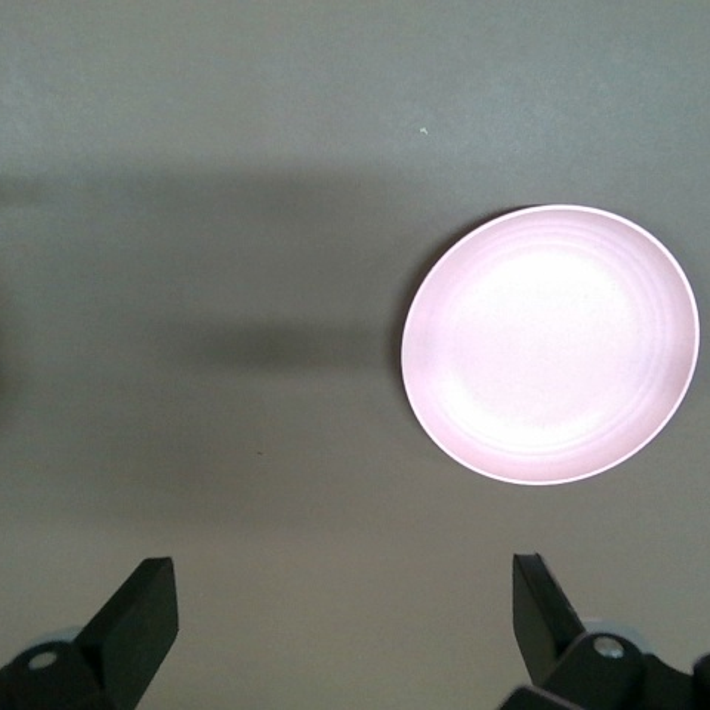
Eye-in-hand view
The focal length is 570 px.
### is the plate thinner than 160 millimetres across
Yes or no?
No

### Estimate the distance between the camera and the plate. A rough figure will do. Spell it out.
Three hundred ninety-three millimetres

